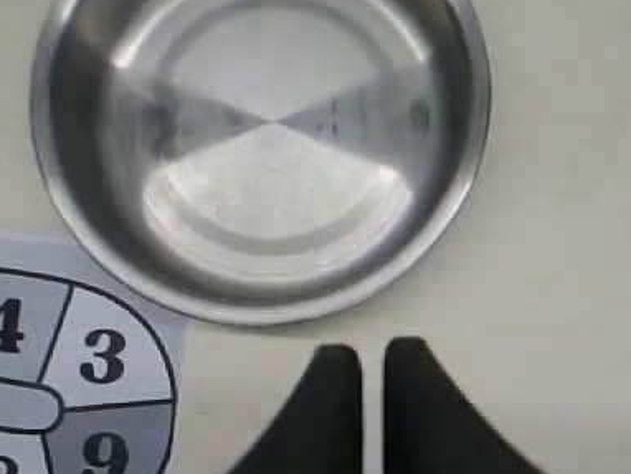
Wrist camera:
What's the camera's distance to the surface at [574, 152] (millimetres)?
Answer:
349
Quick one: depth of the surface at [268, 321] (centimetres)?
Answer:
30.8
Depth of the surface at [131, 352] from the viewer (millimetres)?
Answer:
355
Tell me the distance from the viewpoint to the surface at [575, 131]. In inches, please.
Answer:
13.8
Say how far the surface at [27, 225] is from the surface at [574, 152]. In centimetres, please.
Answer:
24.1
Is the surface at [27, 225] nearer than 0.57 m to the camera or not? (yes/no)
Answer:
yes
